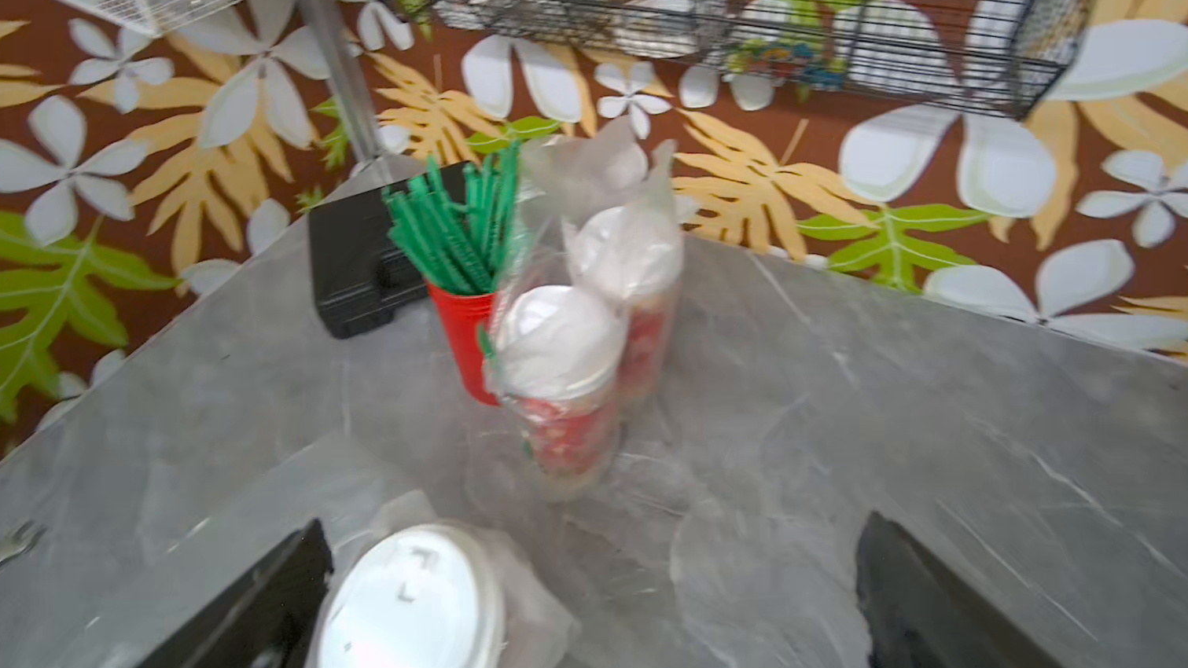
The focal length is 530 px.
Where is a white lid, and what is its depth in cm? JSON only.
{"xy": [632, 269], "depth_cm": 41.3}
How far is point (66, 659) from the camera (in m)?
0.416
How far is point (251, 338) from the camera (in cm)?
63.4
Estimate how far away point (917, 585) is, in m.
0.076
